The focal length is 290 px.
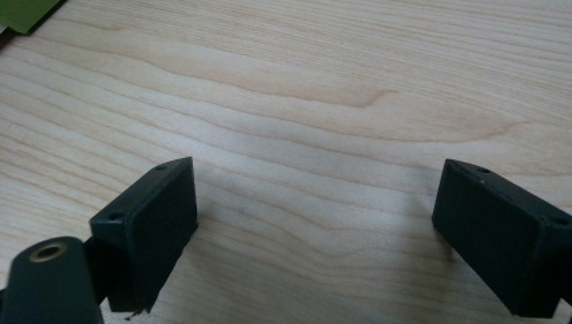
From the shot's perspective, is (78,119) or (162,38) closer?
(78,119)

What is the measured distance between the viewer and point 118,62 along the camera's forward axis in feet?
0.446

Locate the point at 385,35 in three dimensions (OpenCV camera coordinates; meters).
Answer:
(0.049, -0.062, 0.143)

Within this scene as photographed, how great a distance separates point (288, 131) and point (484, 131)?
3.10 inches

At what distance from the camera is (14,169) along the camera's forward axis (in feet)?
0.361

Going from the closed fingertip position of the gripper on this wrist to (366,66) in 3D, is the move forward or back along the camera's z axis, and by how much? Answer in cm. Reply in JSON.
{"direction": "forward", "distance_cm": 2.1}

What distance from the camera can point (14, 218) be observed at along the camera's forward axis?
101mm

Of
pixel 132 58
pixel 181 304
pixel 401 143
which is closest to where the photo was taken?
pixel 181 304

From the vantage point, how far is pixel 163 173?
7.6 cm

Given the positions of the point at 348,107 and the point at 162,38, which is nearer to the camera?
the point at 348,107

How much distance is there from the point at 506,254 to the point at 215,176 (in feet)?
0.288

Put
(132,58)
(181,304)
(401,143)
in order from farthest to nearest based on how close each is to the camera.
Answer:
1. (132,58)
2. (401,143)
3. (181,304)

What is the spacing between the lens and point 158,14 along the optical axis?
0.499ft

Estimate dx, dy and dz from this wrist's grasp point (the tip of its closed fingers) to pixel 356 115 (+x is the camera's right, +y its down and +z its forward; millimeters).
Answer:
(20, -26, 8)

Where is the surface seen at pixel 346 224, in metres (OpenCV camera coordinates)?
(0.020, 0.021, 0.099)

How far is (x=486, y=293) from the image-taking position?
0.089 m

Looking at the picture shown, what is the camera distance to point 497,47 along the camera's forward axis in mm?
138

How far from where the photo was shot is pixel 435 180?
0.107m

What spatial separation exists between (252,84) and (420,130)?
7.2 centimetres

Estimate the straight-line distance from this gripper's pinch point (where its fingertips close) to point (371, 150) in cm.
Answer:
2.7

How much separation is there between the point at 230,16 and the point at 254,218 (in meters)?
0.108

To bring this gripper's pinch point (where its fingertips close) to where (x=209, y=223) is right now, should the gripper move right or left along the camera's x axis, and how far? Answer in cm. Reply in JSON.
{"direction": "left", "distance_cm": 3.5}

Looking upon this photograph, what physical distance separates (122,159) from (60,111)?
4.0cm

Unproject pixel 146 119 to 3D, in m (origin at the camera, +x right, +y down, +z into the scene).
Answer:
(-0.057, -0.017, 0.121)

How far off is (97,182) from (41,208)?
0.020 m

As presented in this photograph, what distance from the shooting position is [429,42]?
14.0 cm

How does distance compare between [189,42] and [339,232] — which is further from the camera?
[189,42]
